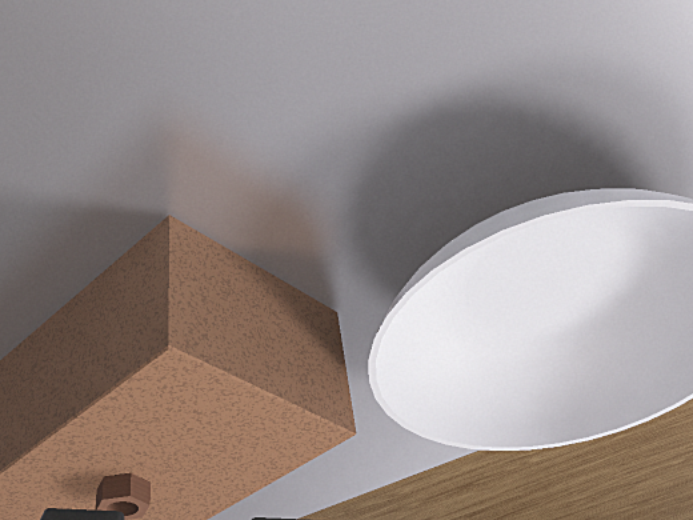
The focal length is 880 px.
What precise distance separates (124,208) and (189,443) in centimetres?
9.2

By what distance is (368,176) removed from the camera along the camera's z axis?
1.070ft

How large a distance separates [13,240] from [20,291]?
0.030m

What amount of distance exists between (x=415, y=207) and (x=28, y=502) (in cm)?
19.6

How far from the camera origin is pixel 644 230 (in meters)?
0.362

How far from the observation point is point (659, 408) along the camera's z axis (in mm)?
403

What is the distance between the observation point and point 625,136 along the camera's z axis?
1.078 feet

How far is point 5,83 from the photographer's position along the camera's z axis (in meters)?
0.274

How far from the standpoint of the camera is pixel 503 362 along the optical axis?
41.2cm

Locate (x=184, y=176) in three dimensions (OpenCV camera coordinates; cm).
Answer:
(-5.8, -3.0, 31.4)

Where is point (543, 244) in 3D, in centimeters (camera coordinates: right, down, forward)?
(7.9, -0.6, 36.1)

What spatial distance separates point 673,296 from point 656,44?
0.128 metres

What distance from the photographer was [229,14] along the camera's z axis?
0.878 ft

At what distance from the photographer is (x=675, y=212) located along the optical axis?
0.339 meters

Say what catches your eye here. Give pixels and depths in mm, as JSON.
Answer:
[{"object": "bowl", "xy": [573, 319], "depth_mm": 403}, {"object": "box", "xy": [133, 396], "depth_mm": 304}, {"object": "nut", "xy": [124, 495], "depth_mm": 336}]
